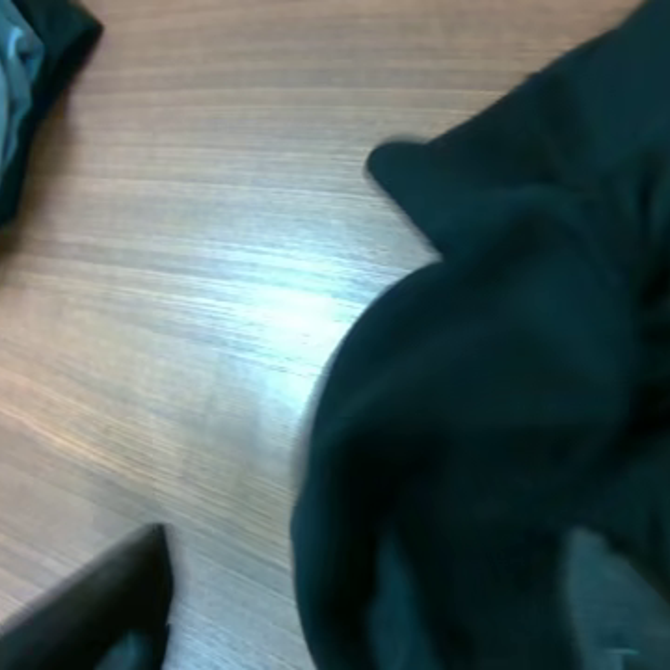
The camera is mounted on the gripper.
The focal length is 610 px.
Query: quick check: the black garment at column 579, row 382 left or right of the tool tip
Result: right
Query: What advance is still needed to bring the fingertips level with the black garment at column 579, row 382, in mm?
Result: 144
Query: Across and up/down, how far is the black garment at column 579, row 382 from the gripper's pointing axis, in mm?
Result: right by 79 and down by 49
